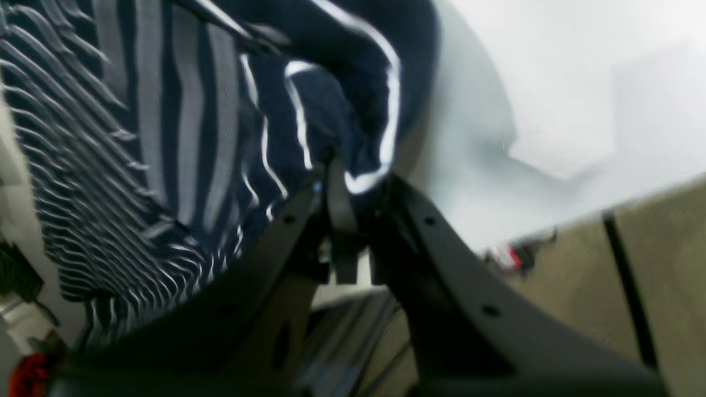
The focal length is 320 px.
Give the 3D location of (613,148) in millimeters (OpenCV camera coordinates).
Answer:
(100, -19, 118)

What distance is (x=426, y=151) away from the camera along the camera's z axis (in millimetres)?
153

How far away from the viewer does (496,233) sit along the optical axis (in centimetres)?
15.6

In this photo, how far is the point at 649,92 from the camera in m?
0.11

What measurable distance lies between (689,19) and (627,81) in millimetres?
22

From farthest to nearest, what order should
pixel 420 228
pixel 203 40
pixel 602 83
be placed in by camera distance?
1. pixel 203 40
2. pixel 602 83
3. pixel 420 228

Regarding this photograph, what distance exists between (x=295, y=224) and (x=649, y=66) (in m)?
0.13

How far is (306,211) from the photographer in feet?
0.28

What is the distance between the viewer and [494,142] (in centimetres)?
13.7

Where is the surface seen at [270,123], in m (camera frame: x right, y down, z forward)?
(-0.043, -0.040, 0.167)

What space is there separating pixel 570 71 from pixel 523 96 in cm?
1.7

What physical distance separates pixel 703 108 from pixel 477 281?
110 mm

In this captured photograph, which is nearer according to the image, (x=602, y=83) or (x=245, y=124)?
(x=602, y=83)

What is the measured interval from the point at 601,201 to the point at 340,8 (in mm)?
133

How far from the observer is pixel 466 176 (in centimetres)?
14.9

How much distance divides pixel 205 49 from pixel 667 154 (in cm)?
20.9

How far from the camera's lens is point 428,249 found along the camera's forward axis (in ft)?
0.24

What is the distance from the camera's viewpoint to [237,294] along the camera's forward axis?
0.199ft

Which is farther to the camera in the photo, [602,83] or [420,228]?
[602,83]

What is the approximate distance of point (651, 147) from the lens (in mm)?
113

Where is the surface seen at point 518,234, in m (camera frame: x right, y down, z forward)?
(0.080, 0.017, 0.152)

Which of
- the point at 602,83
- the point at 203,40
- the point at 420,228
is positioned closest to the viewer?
the point at 420,228
